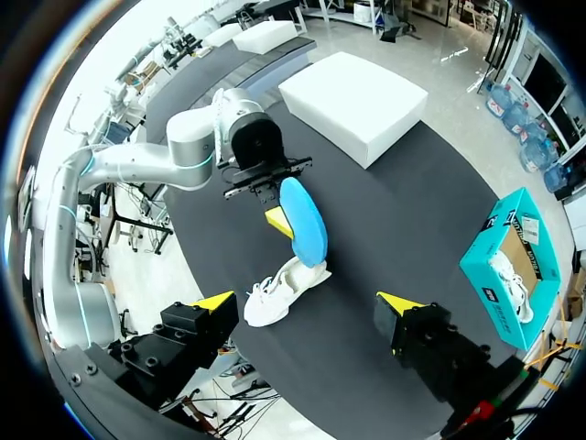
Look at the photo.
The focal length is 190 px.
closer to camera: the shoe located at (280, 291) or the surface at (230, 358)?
shoe located at (280, 291)
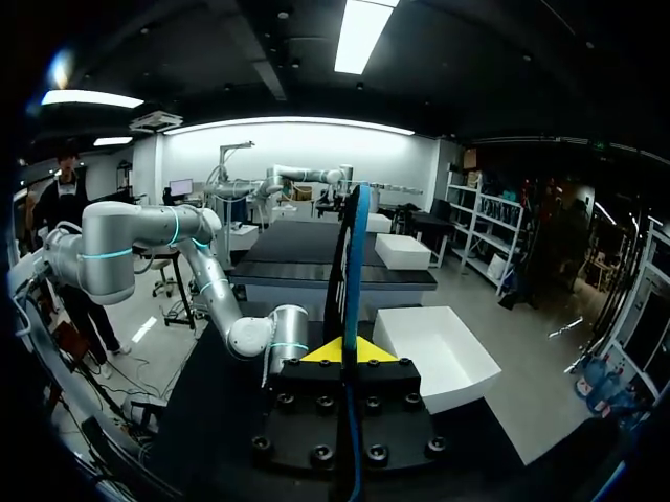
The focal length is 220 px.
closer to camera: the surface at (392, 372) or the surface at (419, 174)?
surface at (392, 372)
